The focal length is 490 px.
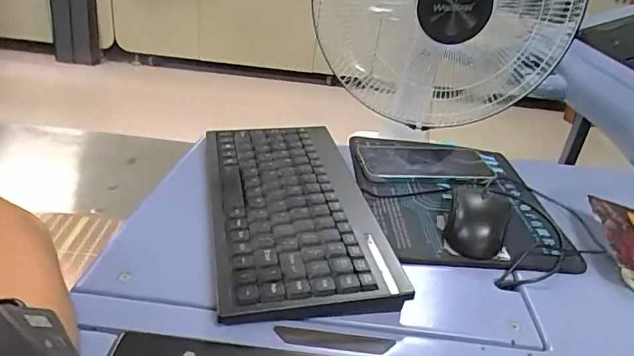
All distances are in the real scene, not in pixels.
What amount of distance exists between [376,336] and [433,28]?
73.0cm

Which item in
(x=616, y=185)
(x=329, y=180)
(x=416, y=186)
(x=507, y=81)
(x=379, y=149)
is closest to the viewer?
(x=329, y=180)

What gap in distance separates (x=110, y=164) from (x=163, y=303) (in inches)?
30.22

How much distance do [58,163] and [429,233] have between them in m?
0.933

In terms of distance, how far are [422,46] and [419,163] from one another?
509 millimetres

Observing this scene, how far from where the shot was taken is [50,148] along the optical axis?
112.1cm

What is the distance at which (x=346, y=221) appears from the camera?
0.434 meters

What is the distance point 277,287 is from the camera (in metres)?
0.360

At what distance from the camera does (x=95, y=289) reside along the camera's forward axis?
0.366 meters

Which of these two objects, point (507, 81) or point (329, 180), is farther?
point (507, 81)

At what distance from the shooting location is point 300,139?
566 millimetres

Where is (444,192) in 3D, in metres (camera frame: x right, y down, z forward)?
(0.142, 0.016, 0.546)

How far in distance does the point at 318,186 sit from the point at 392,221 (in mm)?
82

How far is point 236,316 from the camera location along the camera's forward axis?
0.346 metres

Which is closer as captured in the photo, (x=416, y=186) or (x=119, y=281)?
(x=119, y=281)

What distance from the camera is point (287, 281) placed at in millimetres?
367

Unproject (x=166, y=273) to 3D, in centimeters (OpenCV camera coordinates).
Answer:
(-11.9, 7.5, 38.9)

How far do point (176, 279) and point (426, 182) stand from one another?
0.984 ft

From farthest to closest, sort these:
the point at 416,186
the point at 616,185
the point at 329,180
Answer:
the point at 616,185
the point at 416,186
the point at 329,180

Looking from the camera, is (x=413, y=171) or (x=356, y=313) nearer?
(x=356, y=313)

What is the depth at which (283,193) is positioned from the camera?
47.0 centimetres

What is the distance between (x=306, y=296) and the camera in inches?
14.11

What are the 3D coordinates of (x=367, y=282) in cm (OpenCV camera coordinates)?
(3.8, 8.0, 37.3)
